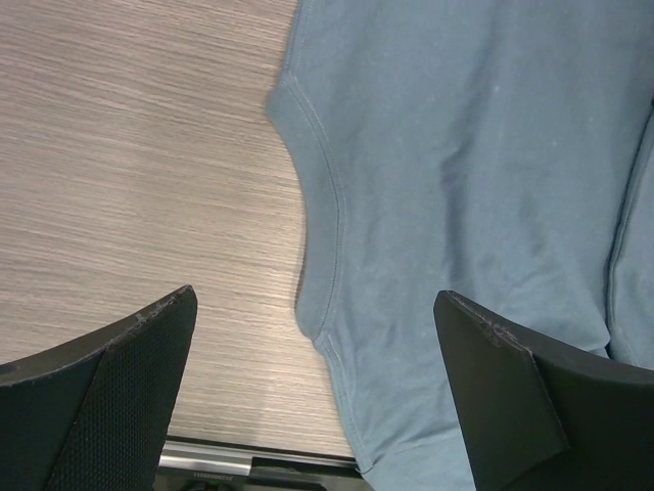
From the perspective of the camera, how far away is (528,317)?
1.131 feet

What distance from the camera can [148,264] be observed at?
30.8cm

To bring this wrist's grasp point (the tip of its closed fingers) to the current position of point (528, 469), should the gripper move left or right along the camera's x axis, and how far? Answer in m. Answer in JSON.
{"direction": "right", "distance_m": 0.046}

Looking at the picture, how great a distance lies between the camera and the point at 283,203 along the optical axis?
0.308 meters

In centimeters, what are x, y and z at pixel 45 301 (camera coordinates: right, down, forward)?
(-21.8, 4.1, 30.7)

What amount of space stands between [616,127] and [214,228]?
12.99 inches

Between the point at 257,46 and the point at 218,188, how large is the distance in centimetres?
10.6

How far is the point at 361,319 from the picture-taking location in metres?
0.331

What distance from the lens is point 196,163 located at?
0.974 feet

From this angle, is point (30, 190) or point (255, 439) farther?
point (255, 439)

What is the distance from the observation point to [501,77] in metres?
0.304

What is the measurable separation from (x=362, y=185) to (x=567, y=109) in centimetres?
17.4

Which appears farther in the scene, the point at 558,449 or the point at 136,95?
the point at 136,95

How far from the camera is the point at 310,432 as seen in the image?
1.146 feet

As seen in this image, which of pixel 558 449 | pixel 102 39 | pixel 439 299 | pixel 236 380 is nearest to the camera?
pixel 558 449

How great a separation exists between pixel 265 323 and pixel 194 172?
0.130 metres

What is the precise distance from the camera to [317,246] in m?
0.316

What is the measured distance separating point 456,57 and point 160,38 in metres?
0.214

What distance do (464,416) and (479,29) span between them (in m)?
0.286

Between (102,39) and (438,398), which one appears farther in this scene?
(438,398)

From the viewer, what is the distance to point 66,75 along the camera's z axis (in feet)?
0.913

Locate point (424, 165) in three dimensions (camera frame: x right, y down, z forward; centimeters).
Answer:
(7.5, -6.4, 31.1)

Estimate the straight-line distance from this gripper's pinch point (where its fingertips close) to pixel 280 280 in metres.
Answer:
0.174

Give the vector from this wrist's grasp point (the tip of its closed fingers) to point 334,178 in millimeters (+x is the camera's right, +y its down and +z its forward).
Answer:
(8, -71, 158)

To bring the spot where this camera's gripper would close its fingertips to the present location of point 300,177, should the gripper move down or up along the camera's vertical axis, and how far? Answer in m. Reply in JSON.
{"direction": "up", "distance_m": 0.071}

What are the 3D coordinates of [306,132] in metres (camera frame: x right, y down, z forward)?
(-0.016, -0.086, 0.299)

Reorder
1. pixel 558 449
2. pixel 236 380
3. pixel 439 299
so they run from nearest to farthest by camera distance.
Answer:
1. pixel 558 449
2. pixel 439 299
3. pixel 236 380
